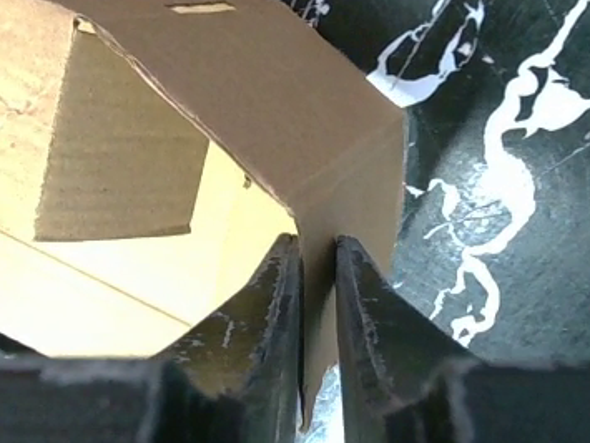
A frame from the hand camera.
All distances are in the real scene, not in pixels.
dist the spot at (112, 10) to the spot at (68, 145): 3.0 cm
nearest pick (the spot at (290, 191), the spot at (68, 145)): The spot at (290, 191)
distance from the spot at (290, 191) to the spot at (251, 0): 8.4 cm
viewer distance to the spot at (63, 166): 14.1 cm
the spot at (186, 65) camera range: 13.1 cm
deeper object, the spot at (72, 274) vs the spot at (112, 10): The spot at (72, 274)
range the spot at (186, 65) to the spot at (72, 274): 17.9 cm
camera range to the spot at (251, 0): 18.0 cm
